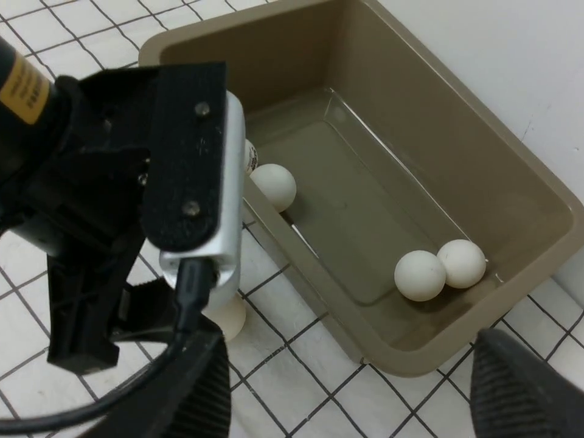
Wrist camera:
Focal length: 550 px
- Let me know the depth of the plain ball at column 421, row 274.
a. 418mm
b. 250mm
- a
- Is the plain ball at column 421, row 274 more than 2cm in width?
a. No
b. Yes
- b
